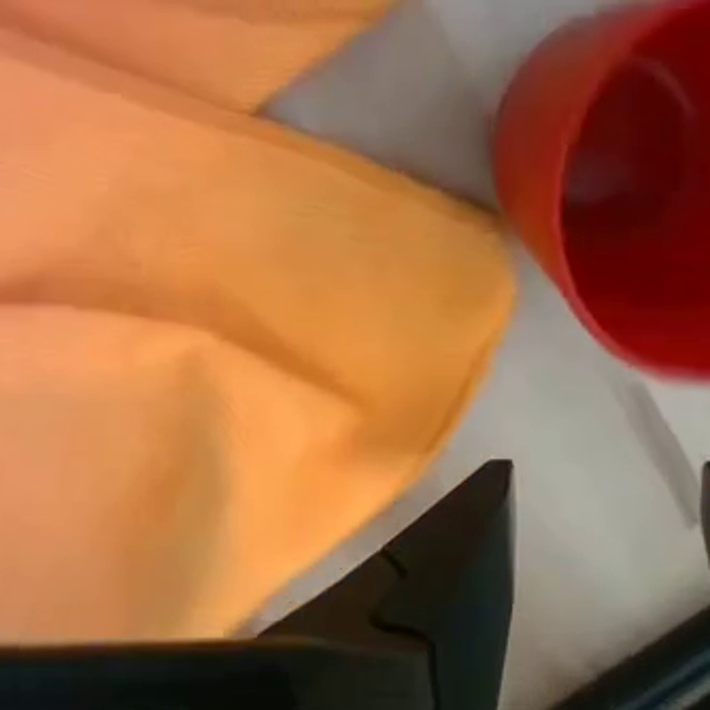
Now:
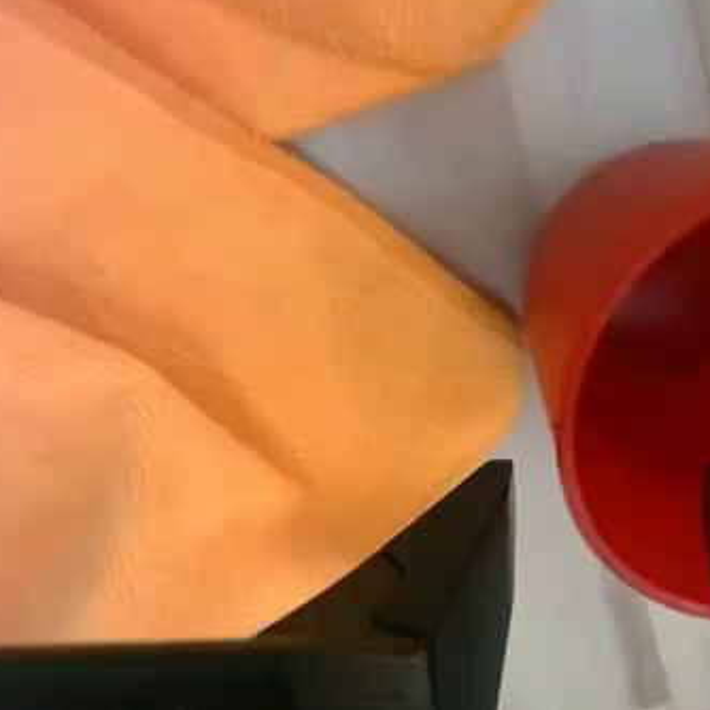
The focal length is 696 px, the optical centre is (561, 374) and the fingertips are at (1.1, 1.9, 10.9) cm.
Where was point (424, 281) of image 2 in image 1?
[406, 201]
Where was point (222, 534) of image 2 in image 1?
[306, 459]
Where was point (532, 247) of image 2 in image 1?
[490, 145]
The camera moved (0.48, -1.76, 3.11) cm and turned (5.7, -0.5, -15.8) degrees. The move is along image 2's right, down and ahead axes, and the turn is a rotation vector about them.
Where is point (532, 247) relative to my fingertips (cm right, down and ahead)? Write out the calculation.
Same point in image 1: (490, 145)
Lens distortion: small
Corrected for the turn = (490, 145) rotated by (-5.7, 0.5, 15.8) degrees = (552, 209)
Disparity in y = 209 − 247 = -38 px
Pixels from centre = 209 − 374 = -165 px
Depth = (focal length × move down − pixels from centre × move ahead) / disparity = (696 × (-1.76) − (-165) × 3.11) / (-38) = (-1224.96 − (-513.15)) / (-38) = -711.81 / (-38) = 18.7 cm
Right of the camera = (x − centre x) × depth / focal length = (532 − 561) × 18.7 / 696 = -0.8 cm
Down from the camera = (y − centre y) × depth / focal length = (247 − 374) × 18.7 / 696 = -3.4 cm
From the fingertips = (right, down, depth) − fingertips = (-0.8, -3.4, 18.7) − (1.1, 1.9, 10.9) = (-1.9, -5.3, 7.8) cm
Would closing now pinch that exact spot? no
